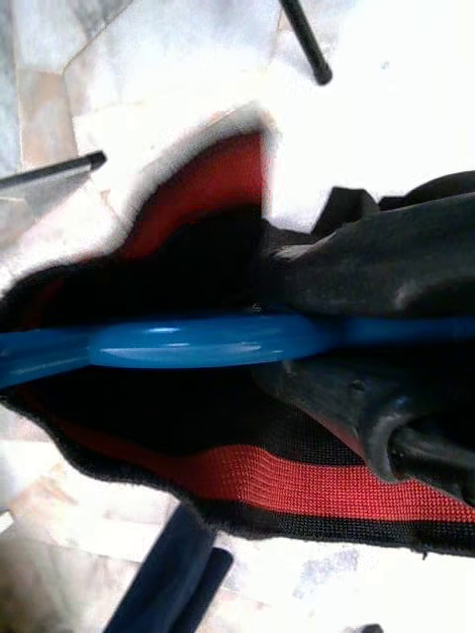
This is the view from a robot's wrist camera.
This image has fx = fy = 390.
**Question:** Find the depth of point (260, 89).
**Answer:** 67.1 centimetres

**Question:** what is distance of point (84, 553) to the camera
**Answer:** 107.1 centimetres

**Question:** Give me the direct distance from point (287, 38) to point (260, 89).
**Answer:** 8.6 centimetres

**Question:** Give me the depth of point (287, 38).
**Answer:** 64.3 centimetres

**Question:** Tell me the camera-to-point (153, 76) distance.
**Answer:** 71.8 centimetres

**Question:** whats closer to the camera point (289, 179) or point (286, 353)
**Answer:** point (286, 353)

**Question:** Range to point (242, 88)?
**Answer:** 67.9 centimetres

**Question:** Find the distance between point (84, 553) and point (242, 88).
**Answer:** 119.7 centimetres

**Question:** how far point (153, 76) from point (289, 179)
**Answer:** 31.9 centimetres

